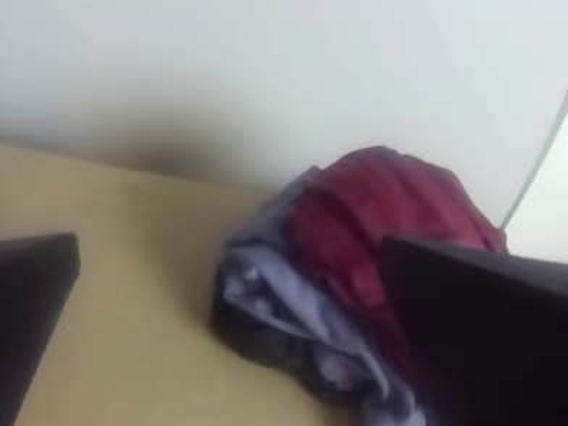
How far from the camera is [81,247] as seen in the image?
1.322 ft

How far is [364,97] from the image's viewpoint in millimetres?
643

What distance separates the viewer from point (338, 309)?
34.9 centimetres

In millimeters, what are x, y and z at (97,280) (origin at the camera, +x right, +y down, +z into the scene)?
(-148, 58, 381)

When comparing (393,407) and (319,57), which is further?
(319,57)

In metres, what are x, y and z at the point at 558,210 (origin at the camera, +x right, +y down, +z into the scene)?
(0.521, 0.017, 0.846)

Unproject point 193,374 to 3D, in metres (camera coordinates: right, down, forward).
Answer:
(-0.062, 0.118, 0.342)

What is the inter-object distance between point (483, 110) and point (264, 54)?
13.33 inches

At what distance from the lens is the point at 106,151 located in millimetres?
636

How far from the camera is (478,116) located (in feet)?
2.26

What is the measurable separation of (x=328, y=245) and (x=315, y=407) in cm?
12.2

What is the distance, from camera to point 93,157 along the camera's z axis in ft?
2.09

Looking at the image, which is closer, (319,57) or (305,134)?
(319,57)

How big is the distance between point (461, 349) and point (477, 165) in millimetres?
726

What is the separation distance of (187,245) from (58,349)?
0.542 feet

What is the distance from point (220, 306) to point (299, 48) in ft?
1.14

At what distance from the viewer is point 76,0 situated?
0.51 meters

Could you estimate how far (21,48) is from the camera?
1.734ft

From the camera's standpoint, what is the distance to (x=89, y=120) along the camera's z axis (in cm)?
60.6

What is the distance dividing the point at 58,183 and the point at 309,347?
0.29 metres

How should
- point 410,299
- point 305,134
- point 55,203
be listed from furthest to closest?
1. point 305,134
2. point 55,203
3. point 410,299

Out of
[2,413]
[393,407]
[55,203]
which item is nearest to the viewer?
[2,413]

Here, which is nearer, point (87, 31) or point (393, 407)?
point (393, 407)
